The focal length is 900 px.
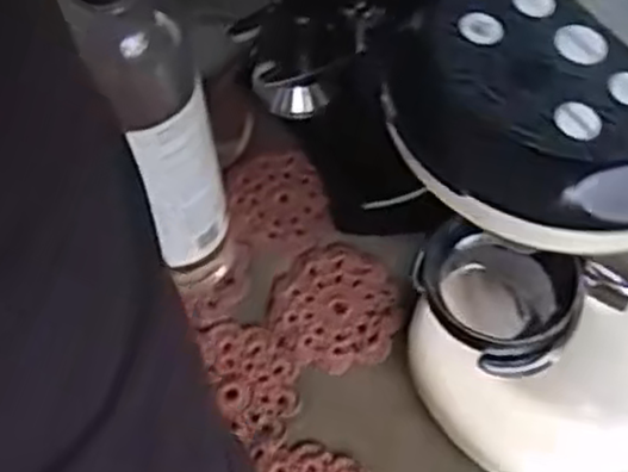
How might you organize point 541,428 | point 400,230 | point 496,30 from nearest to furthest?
point 496,30 < point 541,428 < point 400,230

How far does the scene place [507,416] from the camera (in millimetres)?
519

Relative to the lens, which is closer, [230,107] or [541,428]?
[541,428]

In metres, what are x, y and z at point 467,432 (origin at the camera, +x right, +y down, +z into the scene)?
(0.091, 0.115, 0.531)

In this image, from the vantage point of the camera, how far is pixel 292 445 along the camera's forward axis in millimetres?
557

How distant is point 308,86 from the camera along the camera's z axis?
582 mm

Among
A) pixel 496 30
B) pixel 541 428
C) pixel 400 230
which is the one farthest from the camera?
pixel 400 230

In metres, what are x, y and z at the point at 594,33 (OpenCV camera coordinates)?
(0.088, -0.063, 0.276)

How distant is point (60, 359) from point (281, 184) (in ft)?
1.562

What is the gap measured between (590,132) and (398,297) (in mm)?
352

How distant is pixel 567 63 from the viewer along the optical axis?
0.272 metres

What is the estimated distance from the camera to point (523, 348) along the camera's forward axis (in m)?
0.391

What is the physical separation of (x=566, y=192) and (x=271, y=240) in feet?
1.280

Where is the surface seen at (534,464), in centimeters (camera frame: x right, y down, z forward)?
(12.9, 13.3, 52.3)

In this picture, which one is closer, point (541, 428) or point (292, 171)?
point (541, 428)

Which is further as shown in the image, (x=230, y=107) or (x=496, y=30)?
(x=230, y=107)

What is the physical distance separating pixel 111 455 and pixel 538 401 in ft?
1.185

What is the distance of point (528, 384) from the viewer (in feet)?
1.683

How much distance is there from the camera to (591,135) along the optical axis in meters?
0.260

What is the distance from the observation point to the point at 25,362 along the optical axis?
0.181m

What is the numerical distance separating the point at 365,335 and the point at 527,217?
33.7 centimetres

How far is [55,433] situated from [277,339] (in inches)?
15.82

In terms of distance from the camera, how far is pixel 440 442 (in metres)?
0.555
